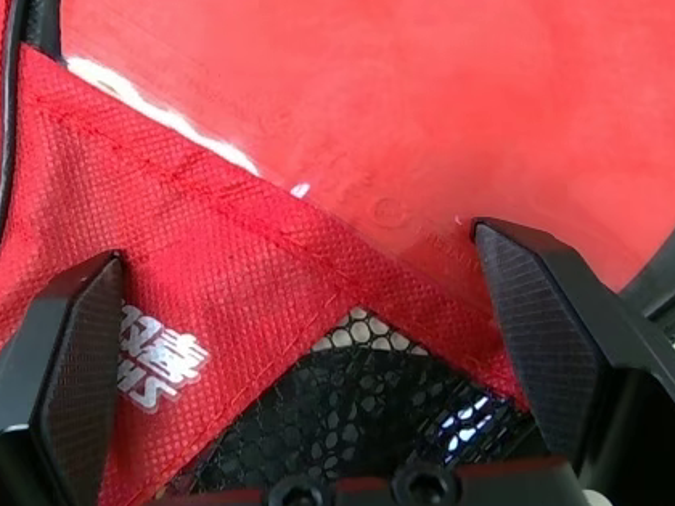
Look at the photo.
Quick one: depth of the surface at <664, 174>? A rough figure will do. 6 inches
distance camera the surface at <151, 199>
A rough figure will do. 6 inches
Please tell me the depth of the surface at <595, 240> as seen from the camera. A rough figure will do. 6 inches
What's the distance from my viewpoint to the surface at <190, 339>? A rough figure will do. 5 inches
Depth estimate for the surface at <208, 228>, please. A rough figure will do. 6 inches
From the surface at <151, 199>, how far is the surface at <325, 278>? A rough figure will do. 2 inches
